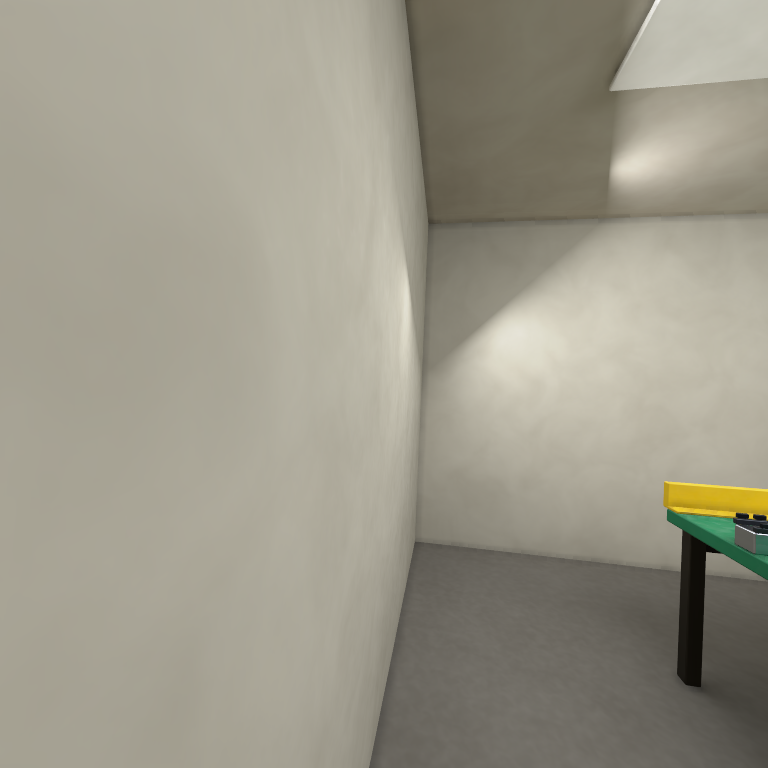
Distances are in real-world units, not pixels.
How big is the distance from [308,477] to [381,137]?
92.6 centimetres

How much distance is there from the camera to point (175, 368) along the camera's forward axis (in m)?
0.273

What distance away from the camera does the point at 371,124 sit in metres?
0.866

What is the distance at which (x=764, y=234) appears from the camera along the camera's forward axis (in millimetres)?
2639

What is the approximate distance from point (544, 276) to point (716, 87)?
1377mm

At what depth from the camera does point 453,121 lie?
1870 mm

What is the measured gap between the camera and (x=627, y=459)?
2.769m

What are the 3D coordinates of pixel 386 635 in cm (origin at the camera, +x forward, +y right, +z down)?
(151.5, 1.0, 104.6)

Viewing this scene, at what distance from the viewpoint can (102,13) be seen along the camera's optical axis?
0.675 feet

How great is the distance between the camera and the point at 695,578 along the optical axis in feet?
5.326

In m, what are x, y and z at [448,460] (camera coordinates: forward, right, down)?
(2.992, 0.530, 0.628)

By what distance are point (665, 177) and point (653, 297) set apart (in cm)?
84.8

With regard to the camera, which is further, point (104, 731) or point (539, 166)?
point (539, 166)

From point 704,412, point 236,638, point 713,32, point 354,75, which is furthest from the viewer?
point 704,412

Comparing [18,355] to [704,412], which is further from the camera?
[704,412]

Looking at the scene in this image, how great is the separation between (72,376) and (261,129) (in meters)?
0.320

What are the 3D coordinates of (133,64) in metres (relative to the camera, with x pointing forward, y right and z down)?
(0.227, -0.156, -0.199)

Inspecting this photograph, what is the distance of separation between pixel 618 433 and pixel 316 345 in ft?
9.679

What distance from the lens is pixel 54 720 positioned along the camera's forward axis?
0.196m

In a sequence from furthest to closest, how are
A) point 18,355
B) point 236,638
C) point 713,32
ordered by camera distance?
point 713,32 → point 236,638 → point 18,355

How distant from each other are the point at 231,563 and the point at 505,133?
2.329 metres

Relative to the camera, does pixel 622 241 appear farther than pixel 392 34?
Yes

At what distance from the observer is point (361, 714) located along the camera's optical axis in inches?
41.31
